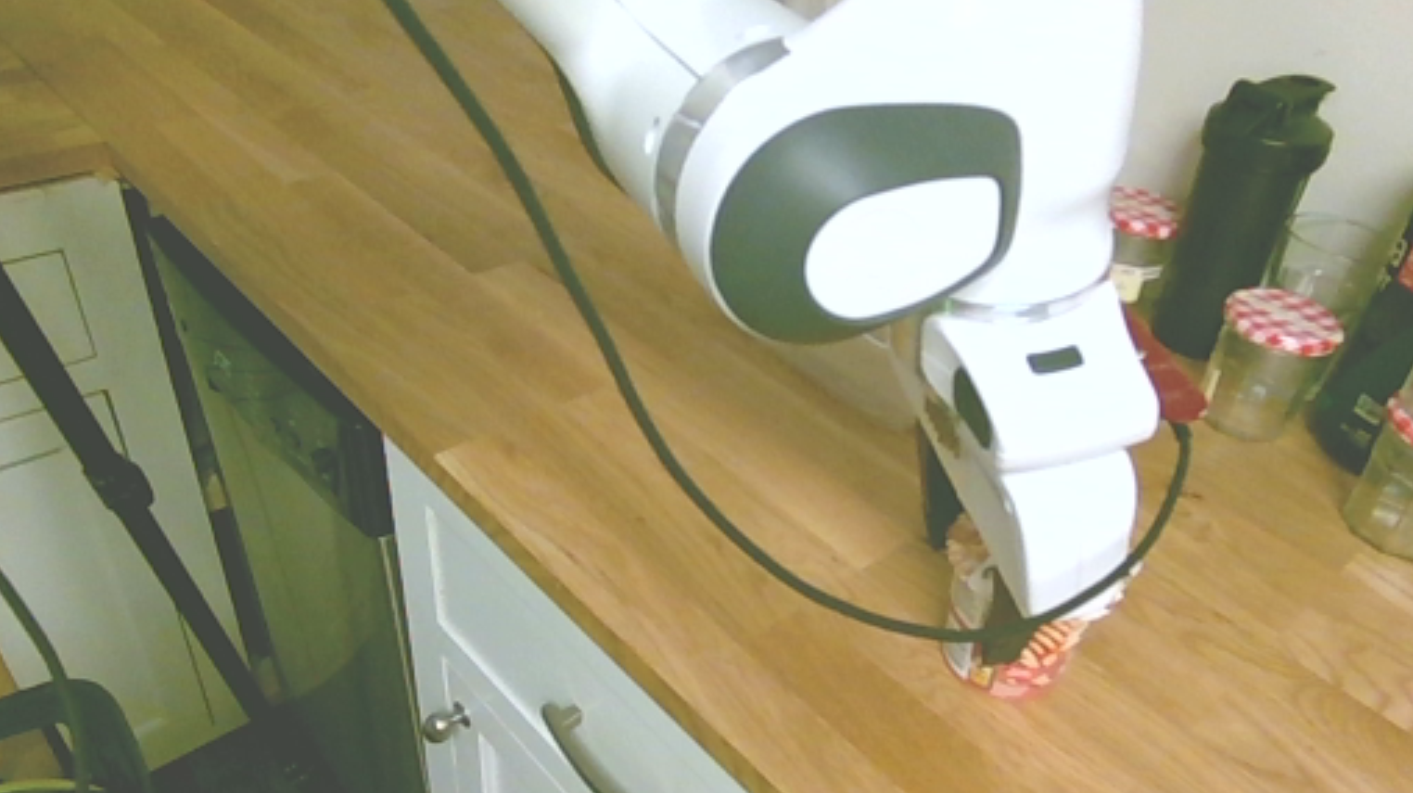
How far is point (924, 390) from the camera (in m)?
0.55
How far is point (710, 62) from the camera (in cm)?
37.9
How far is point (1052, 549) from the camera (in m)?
0.43
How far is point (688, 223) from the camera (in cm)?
37.5
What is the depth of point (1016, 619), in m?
0.52
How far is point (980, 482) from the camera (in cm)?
48.6
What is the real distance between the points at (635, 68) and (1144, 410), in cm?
22.8
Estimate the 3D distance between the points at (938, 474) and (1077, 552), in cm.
15.9
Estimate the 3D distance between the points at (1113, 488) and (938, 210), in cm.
14.0
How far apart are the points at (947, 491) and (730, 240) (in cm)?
28.3
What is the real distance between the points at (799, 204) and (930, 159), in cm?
4.3
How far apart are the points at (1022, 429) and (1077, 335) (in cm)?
5.0
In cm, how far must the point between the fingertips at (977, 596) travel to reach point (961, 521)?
4.4
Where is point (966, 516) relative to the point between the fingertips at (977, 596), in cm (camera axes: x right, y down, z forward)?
-0.3, -4.3, 1.6
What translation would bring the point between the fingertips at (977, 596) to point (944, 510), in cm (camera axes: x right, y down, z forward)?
-1.6, -4.6, 1.0
